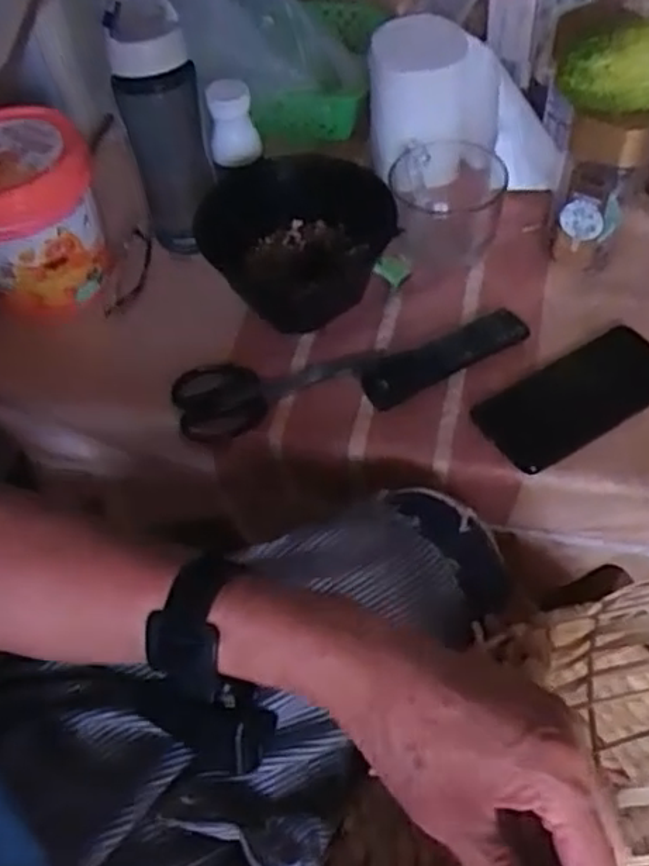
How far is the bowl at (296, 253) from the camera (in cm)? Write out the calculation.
Edges: (193, 232), (398, 232)
Real span ≈ 18.1 cm
Span in pixels = 398 − 193 = 205 px
Focal length ≈ 810 px
Depth = focal length × real span ÷ span in pixels = 810 × 18.1 ÷ 205 = 71.5 cm
